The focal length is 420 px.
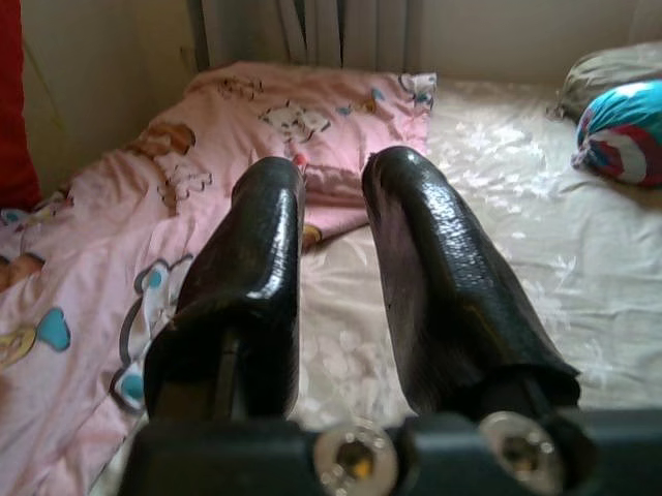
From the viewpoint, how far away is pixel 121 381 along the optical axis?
1.469 ft

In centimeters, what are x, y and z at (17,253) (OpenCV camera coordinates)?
(-44.8, 1.3, 59.8)

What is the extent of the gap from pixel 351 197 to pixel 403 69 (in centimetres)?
82.1

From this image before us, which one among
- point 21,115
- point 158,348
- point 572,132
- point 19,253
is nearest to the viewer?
point 158,348

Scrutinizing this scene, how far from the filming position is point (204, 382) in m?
0.074

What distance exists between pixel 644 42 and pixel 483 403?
133.5 cm

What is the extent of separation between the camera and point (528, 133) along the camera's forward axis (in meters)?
1.004

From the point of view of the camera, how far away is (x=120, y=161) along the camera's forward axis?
831 millimetres

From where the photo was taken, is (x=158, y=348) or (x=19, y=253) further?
(x=19, y=253)

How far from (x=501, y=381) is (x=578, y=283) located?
2.130ft

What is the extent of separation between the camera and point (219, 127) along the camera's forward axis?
3.088 feet

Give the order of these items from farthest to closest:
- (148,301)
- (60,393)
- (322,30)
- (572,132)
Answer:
(322,30)
(572,132)
(148,301)
(60,393)

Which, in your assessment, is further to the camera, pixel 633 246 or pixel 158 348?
pixel 633 246

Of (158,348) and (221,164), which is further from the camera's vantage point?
(221,164)

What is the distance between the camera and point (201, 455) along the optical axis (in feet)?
0.165

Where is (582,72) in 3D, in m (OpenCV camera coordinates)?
(0.640, -0.429, 1.013)

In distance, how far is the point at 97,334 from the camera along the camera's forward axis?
462 mm

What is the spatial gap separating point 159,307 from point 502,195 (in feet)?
2.107

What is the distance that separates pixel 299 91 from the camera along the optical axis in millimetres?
1112

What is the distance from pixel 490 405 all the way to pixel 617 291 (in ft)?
2.199

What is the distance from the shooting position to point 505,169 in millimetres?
869

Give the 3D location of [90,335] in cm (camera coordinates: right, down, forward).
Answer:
(-26.1, 10.0, 45.7)

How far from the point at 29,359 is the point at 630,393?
0.659 meters
